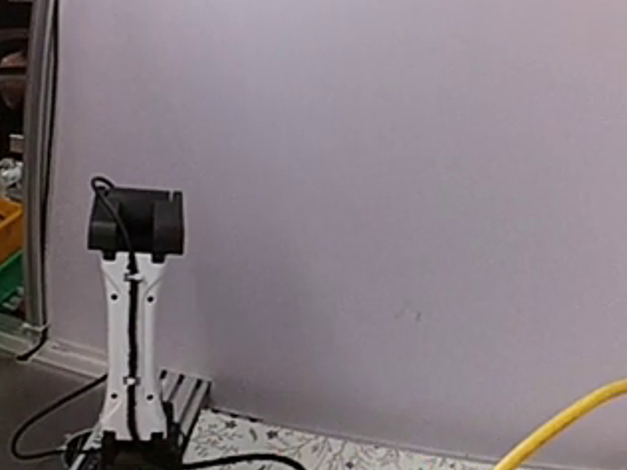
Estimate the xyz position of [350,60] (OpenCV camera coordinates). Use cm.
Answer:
(4.4, -21.9, 83.3)

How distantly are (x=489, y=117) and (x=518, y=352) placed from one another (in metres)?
0.363

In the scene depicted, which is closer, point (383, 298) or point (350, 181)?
point (350, 181)

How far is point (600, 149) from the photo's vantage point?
2.719 feet

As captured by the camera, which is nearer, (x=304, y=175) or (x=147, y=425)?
(x=147, y=425)

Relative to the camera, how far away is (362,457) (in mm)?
967

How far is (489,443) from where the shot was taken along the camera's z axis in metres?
1.042

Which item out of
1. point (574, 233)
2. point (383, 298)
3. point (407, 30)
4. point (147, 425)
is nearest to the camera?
point (147, 425)

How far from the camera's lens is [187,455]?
3.005 ft

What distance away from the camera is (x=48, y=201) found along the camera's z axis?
3.210 ft

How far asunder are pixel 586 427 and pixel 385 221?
48.7cm

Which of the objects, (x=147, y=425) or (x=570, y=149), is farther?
(x=570, y=149)

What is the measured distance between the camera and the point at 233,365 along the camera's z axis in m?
1.049

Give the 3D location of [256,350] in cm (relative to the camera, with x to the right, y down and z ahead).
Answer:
(-8.9, 17.6, 103.1)

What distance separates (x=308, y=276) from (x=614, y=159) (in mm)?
455

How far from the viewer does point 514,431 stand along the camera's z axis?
3.372ft

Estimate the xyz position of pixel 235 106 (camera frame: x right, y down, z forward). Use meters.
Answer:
(-0.105, -0.167, 0.879)

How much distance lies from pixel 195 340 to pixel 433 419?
0.392 meters

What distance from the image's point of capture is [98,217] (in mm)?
604

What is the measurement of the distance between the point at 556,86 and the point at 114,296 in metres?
0.583

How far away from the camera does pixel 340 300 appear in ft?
3.198

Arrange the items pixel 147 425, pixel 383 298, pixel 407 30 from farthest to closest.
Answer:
pixel 383 298, pixel 407 30, pixel 147 425

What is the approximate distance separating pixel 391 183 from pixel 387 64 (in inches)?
6.29
